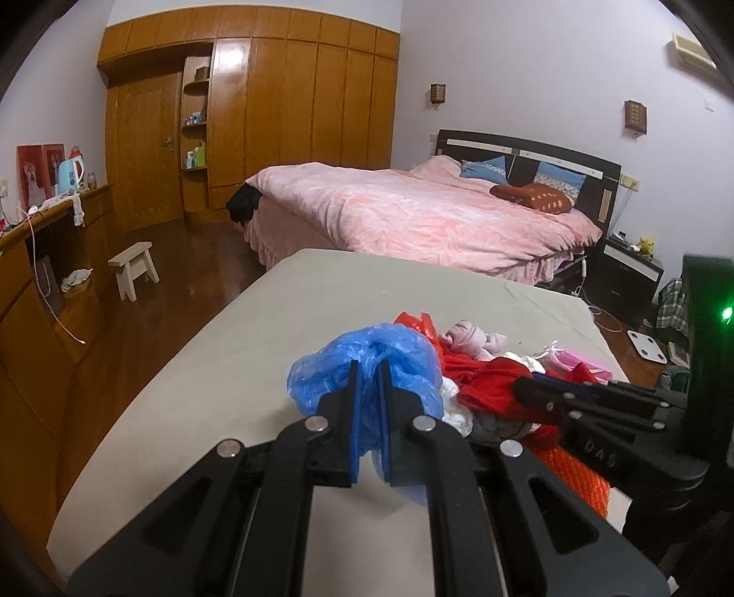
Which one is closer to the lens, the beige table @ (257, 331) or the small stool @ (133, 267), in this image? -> the beige table
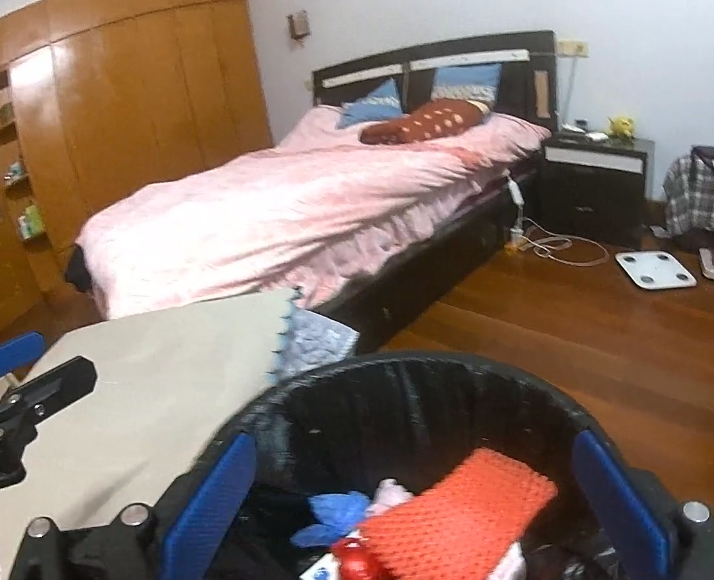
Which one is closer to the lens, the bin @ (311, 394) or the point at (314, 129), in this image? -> the bin @ (311, 394)
